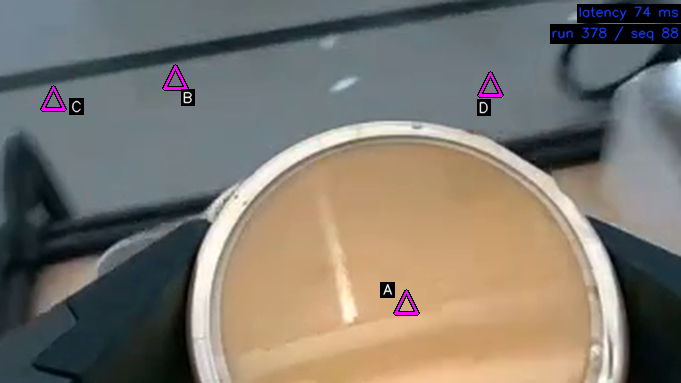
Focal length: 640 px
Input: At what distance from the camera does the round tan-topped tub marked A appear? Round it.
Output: 0.1 meters.
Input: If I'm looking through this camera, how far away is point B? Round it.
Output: 1.7 meters.
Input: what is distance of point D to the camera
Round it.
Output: 1.6 meters.
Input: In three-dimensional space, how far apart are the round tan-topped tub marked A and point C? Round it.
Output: 1.8 meters.
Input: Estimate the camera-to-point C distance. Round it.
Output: 1.7 meters.
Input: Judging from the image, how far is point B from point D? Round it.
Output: 0.8 meters.
